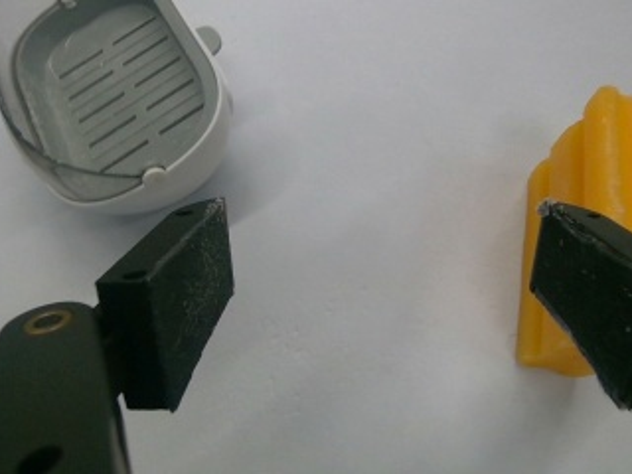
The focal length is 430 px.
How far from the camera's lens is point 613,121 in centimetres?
15.9

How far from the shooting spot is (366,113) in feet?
0.819

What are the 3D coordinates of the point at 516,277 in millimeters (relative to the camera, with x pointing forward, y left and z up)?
(203, -99, -20)

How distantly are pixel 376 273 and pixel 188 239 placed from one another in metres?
0.131

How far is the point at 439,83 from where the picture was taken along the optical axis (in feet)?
0.853

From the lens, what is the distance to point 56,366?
6.5cm

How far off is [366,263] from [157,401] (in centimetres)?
14.0

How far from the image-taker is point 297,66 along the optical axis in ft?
0.874

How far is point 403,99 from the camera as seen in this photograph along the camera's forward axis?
254mm

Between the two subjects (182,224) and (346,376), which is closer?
(182,224)

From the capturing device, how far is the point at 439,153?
0.237m

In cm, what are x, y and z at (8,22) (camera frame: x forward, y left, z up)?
(21.6, 14.4, 10.1)

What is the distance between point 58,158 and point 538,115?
0.255 metres

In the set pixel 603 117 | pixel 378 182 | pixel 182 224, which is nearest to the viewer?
pixel 182 224

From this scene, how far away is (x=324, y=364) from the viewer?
18.8cm

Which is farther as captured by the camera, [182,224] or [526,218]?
[526,218]

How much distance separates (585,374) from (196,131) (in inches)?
7.50
